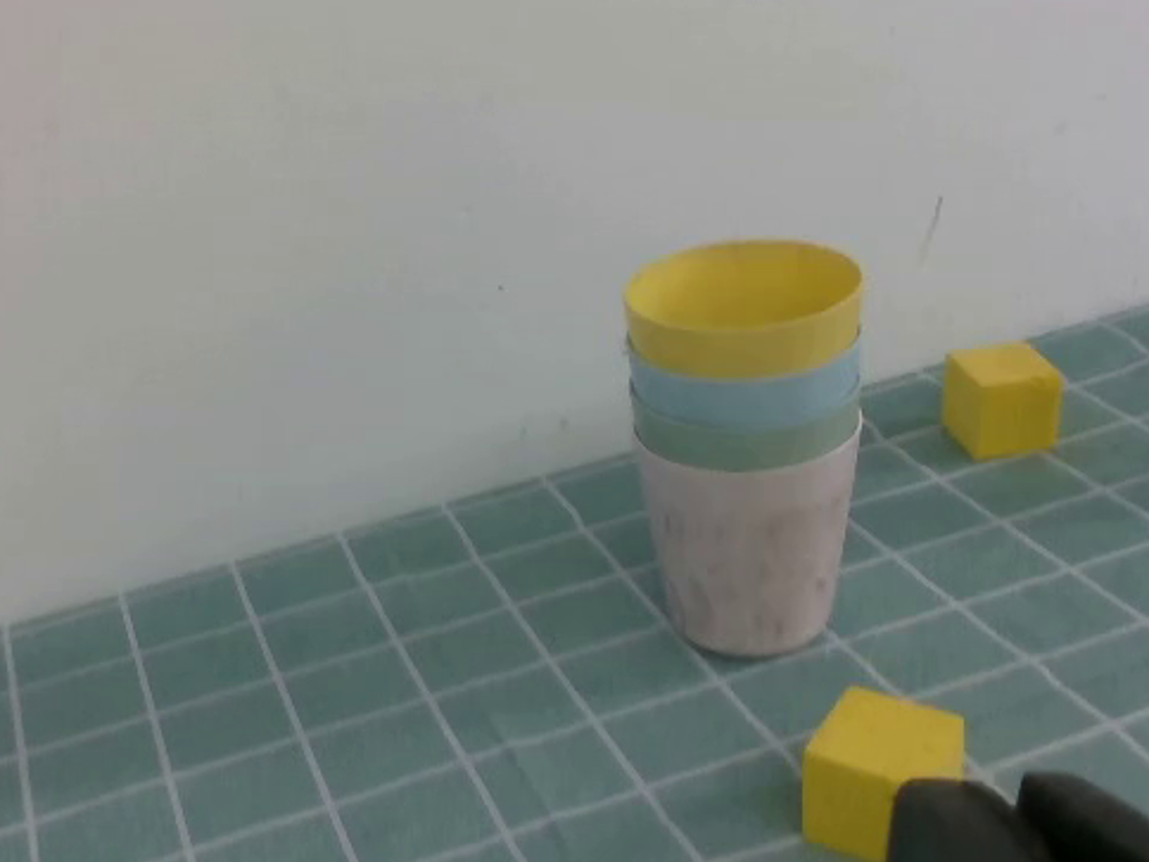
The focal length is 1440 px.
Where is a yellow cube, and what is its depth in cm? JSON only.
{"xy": [877, 739], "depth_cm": 44.3}
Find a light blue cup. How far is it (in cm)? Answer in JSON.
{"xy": [791, 400], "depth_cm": 47.8}
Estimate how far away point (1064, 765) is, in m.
0.48
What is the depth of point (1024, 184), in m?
0.71
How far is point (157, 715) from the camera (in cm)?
56.7
